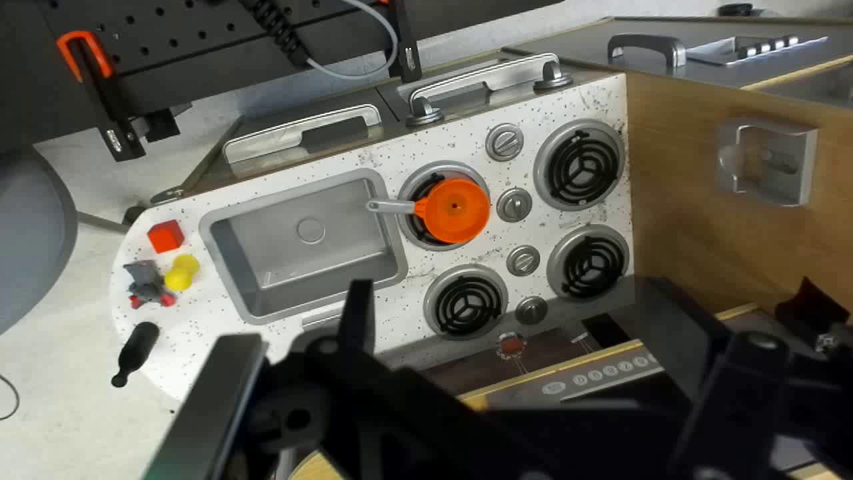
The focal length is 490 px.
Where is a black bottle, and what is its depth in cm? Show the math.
Pixel: (137, 347)
Edges: (115, 386), (152, 323)
Span in pixels = √((152 − 115)² + (386 − 323)²) = 73 px
Real span ≈ 9.7 cm
Depth = focal length × real span ÷ span in pixels = 490 × 9.7 ÷ 73 = 65.1 cm
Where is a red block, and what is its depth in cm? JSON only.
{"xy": [164, 234], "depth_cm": 60.5}
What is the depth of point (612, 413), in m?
0.095
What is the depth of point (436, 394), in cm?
9.1
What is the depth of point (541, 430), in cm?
9.0
